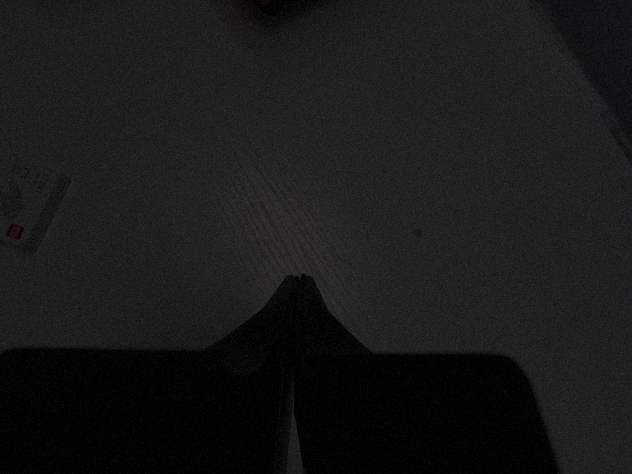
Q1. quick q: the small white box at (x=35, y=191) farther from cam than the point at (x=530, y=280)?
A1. No.

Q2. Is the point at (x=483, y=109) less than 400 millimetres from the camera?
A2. Yes.

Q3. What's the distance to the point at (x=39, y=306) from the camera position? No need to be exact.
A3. 255 millimetres.

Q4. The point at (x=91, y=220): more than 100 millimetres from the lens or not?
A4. Yes.

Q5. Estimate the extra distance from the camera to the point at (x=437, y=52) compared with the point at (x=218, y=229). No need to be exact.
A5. 54 millimetres.

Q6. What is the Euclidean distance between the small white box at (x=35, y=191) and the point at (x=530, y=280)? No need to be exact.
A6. 375 millimetres.

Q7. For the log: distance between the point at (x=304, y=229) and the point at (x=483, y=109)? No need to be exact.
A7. 193 millimetres.

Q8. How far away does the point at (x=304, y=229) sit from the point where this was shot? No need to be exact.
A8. 293 millimetres.

